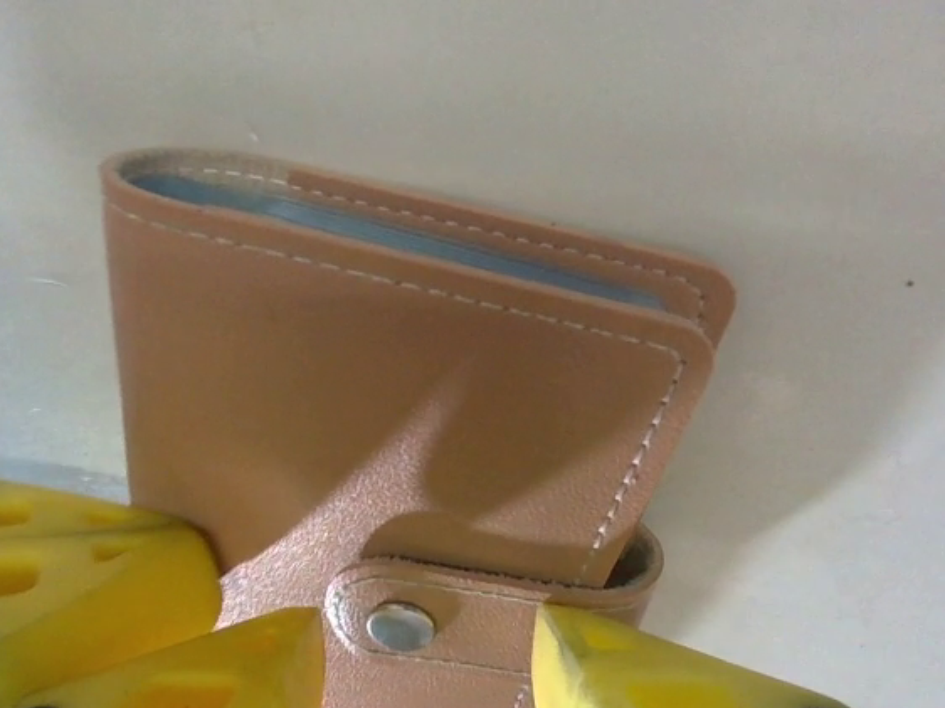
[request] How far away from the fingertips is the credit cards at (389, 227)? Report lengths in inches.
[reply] 2.3 inches
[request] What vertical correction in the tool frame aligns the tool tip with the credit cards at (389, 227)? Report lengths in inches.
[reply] up: 2.1 inches
